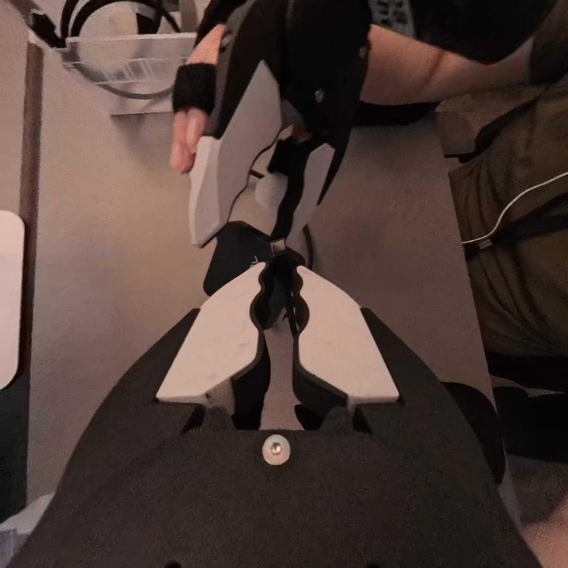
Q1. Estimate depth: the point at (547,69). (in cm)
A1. 26.5 cm

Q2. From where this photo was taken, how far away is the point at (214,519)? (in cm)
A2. 4.1 cm

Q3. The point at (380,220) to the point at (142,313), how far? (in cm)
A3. 34.6 cm

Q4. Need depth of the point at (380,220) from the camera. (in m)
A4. 0.340 m

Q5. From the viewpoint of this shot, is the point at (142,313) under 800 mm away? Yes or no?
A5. yes

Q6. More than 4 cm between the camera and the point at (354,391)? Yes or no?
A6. yes

